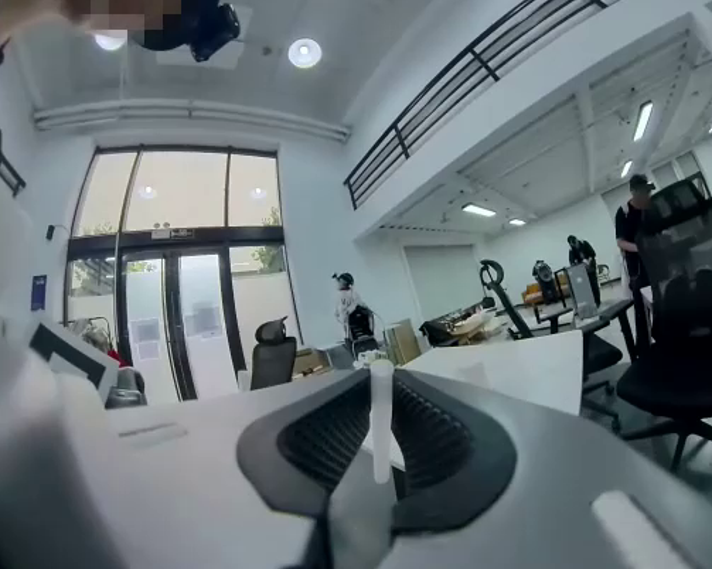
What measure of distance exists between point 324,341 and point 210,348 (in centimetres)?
169.3

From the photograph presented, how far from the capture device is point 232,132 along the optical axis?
3.121 m

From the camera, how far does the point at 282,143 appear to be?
3666mm

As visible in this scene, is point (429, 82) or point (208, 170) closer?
point (429, 82)

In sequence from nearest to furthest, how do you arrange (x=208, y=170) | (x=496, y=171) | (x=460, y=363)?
1. (x=460, y=363)
2. (x=496, y=171)
3. (x=208, y=170)

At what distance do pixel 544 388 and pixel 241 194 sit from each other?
170.49 inches

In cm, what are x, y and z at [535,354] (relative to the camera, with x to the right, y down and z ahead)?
(58.3, 24.6, 55.2)

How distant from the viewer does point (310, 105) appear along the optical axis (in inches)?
139.69

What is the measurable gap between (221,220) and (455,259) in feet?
17.531

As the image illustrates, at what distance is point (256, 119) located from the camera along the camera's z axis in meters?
3.155

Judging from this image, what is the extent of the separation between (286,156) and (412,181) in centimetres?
265.1

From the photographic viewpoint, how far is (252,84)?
9.270 ft

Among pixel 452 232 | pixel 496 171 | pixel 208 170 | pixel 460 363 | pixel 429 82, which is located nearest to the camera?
pixel 460 363

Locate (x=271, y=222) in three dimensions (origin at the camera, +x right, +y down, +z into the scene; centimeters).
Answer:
(-149.6, -105.0, 355.8)

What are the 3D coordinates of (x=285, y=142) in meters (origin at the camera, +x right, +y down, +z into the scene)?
(-1.482, -2.800, 3.700)

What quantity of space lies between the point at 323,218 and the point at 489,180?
116.56 inches

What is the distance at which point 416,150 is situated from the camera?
7.617 feet

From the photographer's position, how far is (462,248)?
220.09 inches

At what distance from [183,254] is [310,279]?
2038mm

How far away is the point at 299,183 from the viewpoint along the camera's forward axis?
12.076ft

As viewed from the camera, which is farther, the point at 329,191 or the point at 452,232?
the point at 452,232

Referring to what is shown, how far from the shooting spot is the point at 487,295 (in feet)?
18.036
